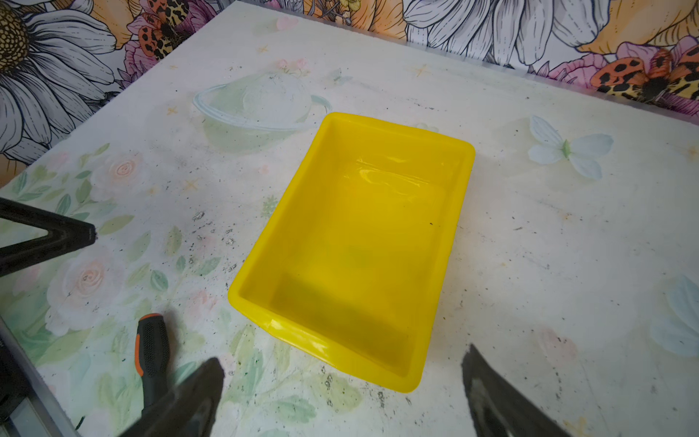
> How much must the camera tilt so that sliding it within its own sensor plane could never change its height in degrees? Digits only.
28
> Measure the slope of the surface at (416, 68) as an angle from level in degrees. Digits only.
0
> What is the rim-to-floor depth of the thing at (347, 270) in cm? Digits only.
7.2
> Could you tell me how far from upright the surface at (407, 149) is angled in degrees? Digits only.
0
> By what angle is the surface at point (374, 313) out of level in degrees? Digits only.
0
